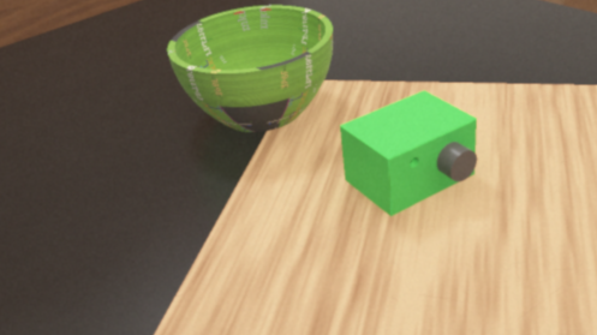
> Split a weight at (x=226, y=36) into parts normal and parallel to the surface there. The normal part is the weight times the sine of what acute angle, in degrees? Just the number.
13
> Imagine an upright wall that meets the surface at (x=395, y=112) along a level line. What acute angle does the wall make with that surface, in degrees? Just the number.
90
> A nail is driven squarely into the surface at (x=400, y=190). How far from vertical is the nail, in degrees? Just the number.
90
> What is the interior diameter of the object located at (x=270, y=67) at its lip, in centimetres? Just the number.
9.9
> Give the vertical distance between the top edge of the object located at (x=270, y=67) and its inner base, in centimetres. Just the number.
5.0
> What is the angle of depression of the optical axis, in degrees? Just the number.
34
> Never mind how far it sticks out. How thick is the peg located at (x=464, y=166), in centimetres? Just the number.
1.9
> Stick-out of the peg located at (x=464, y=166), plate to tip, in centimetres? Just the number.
1.1
